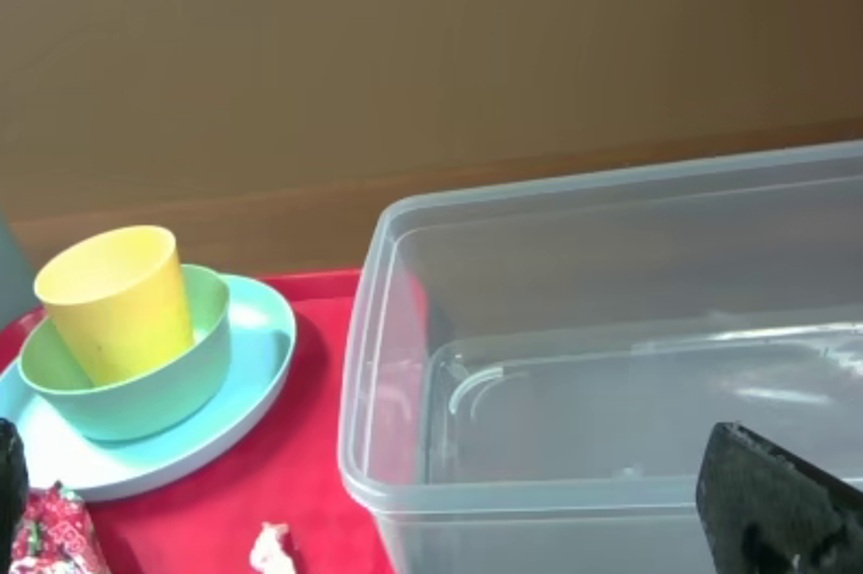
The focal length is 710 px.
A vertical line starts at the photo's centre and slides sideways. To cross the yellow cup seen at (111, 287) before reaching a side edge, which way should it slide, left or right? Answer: left
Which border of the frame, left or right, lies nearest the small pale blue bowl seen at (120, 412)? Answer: left
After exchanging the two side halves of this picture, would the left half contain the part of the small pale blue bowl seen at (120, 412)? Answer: no
